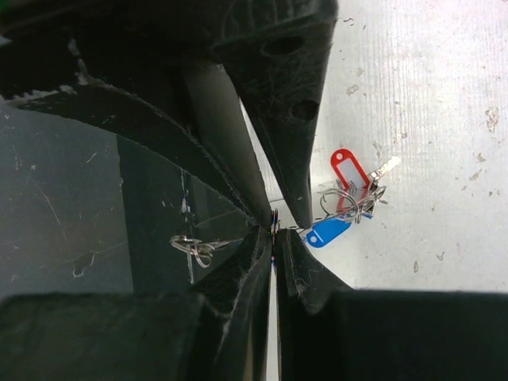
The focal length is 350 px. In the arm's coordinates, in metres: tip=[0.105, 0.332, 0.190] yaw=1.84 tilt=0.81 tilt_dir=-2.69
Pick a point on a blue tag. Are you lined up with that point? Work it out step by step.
Blue tag: pixel (328, 229)
Where the gripper would land, going straight down: (313, 193)
Offset right in the image: about 0.014 m
Offset up in the image: about -0.034 m
Image right, in the arm's axes = (cos(yaw), sin(yaw)) = (cos(1.84), sin(1.84)) = (-0.266, 0.964)
Image up, in the arm's axes = (-sin(yaw), cos(yaw)) = (-0.964, -0.266)
Move = offset right * image right + offset up * image up = 0.014 * (-0.266, 0.964) + (-0.034) * (-0.964, -0.266) = (0.029, 0.023) m
New position = tip + move = (0.105, 0.332) + (0.029, 0.023) = (0.134, 0.355) m
Length of the move = sqrt(0.029^2 + 0.023^2) = 0.037 m
Lined up (within 0.02 m)? 0.037 >= 0.02, so no
